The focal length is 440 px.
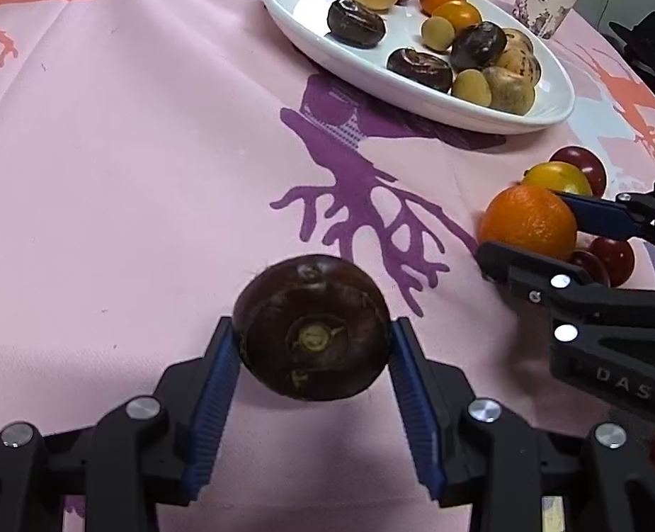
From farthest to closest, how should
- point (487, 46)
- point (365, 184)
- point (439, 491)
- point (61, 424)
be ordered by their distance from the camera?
point (487, 46) > point (365, 184) > point (61, 424) > point (439, 491)

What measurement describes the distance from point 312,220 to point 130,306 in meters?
0.083

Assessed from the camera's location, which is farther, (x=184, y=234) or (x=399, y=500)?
(x=184, y=234)

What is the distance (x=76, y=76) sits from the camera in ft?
0.627

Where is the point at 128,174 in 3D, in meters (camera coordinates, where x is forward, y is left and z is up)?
(0.170, 0.085, 0.038)

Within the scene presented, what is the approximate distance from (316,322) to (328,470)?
60mm

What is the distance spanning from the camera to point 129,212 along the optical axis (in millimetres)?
161

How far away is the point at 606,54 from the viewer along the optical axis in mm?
447

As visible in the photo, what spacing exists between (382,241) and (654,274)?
20.8cm

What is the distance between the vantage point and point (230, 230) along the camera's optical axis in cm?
17.1

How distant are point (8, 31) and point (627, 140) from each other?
508mm

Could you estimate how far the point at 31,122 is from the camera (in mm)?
167

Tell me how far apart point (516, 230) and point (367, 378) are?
0.352 feet

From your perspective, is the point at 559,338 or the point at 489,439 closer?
the point at 489,439

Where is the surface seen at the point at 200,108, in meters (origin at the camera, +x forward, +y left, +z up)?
(0.201, 0.064, 0.078)

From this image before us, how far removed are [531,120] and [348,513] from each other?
0.719ft

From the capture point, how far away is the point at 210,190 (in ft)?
0.586

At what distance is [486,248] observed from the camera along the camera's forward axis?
0.181 m

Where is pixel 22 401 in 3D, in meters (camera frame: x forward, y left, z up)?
(0.112, 0.098, -0.048)

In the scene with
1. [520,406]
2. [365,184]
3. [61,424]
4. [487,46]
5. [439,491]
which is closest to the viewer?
[439,491]

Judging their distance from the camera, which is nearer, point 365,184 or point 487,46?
point 365,184

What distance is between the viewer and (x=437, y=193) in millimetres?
213

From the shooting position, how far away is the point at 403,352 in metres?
0.106
